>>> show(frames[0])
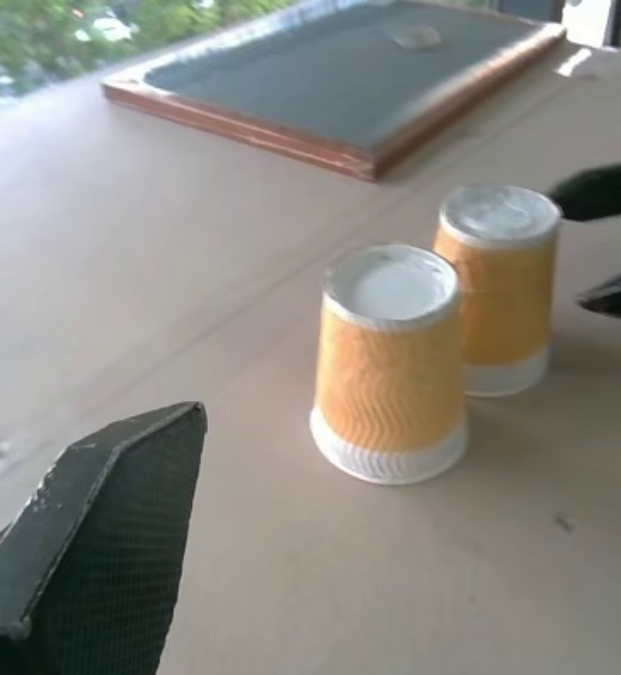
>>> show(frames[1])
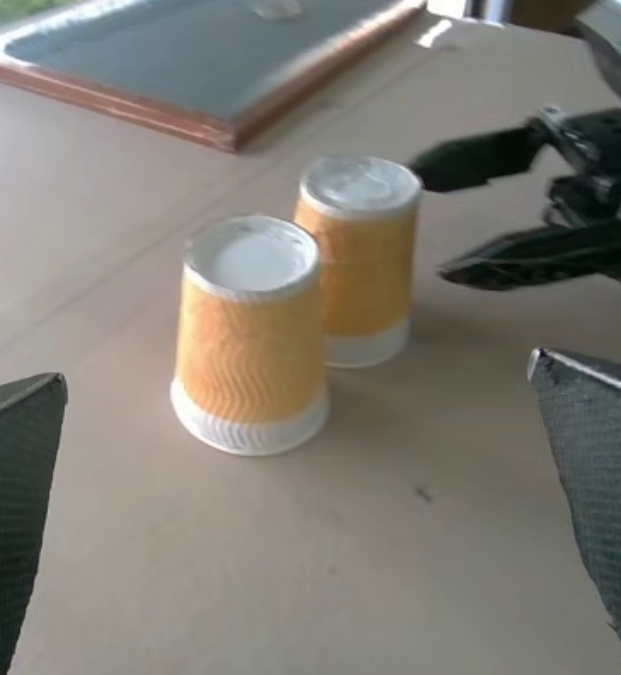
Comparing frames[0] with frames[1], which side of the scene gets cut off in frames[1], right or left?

left

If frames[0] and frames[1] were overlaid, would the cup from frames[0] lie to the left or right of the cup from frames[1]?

right

